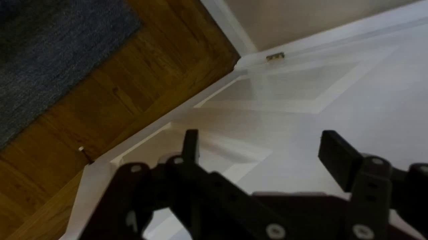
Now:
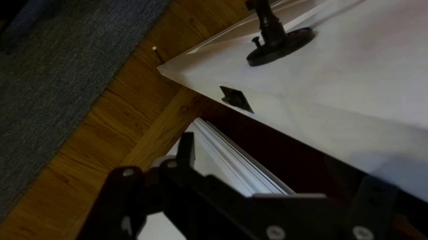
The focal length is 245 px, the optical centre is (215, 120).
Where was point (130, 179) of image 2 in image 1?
on the gripper
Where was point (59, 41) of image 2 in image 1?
out of view
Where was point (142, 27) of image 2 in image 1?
[56, 92]
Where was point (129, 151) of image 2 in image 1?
[11, 231]
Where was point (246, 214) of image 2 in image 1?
on the gripper
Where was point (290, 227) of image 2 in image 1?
on the gripper
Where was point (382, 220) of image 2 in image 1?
on the gripper
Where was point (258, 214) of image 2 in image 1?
on the gripper
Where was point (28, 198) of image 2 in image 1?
out of view
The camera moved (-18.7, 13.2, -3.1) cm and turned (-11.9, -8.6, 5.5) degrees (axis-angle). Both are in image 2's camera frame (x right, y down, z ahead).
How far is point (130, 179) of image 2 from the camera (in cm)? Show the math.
In image 1: it moves with the camera, so can't triangulate
Depth ≈ 10.2 cm
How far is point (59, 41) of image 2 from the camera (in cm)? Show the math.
In image 1: out of view, so can't triangulate
Depth ≈ 95.1 cm
